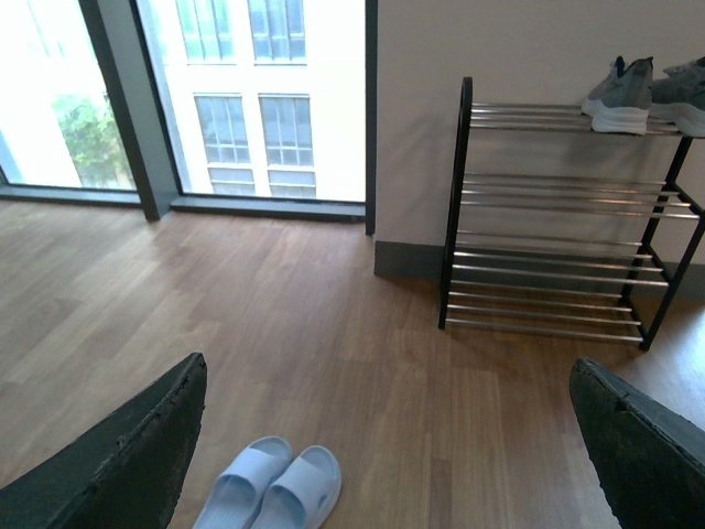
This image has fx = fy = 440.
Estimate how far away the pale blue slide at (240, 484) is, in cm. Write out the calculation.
Physical span ≈ 7.6 cm
Opposite edges: (221, 473), (261, 497)
Span in pixels = √((261 - 221)² + (497 - 473)²) = 47 px
Depth = focal length × physical span / span in pixels = 440 × 7.6 / 47 = 71.1 cm
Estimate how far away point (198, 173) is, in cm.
187.1
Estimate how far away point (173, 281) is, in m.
1.321
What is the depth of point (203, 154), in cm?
182.3
